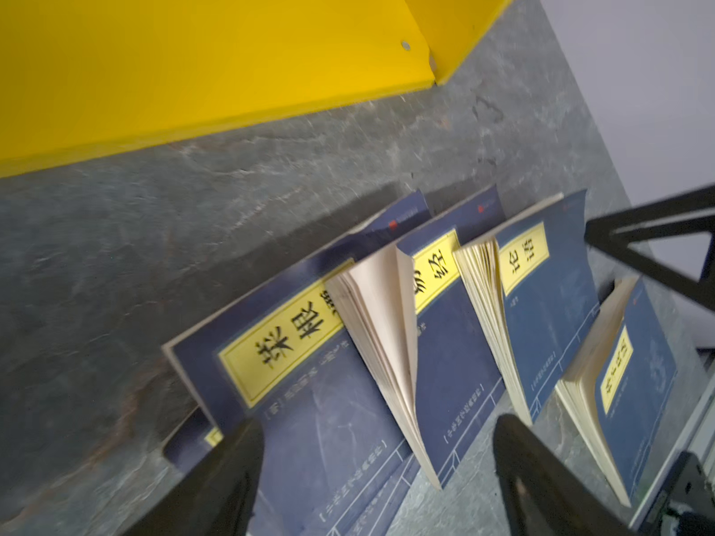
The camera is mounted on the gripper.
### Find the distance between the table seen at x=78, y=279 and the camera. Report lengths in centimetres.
around 16.3 cm

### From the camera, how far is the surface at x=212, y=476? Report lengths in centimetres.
around 7.1 cm

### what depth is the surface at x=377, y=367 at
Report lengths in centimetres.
around 17.3 cm

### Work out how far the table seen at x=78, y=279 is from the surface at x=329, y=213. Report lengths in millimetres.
around 145 mm

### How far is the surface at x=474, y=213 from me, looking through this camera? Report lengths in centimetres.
around 24.5 cm

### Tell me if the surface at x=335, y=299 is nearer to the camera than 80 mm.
no

